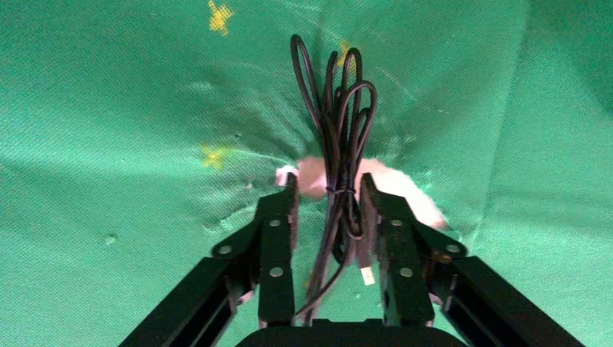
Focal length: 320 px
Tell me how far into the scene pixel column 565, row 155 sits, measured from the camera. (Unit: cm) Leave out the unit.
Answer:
18.7
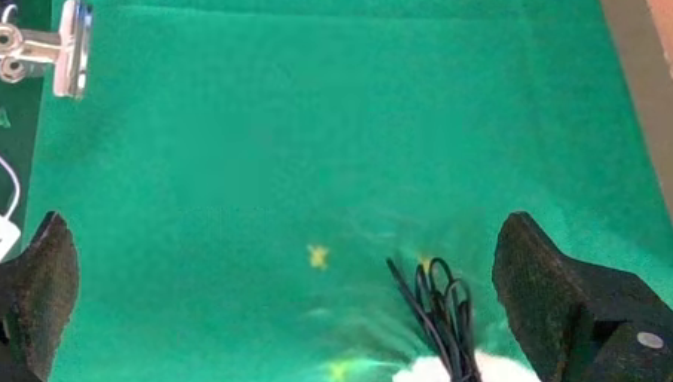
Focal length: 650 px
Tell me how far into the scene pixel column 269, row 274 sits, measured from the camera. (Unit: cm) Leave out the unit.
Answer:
38.6
